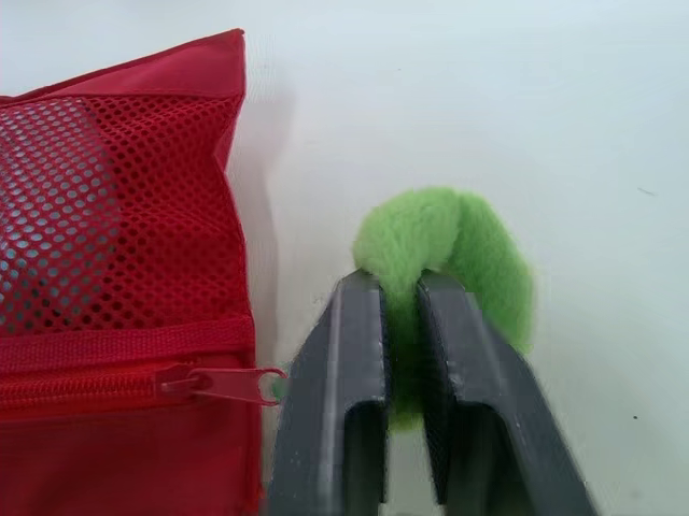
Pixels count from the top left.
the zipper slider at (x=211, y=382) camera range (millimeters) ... 100
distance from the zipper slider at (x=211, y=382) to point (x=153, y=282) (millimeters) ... 38
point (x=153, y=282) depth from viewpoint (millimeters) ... 119
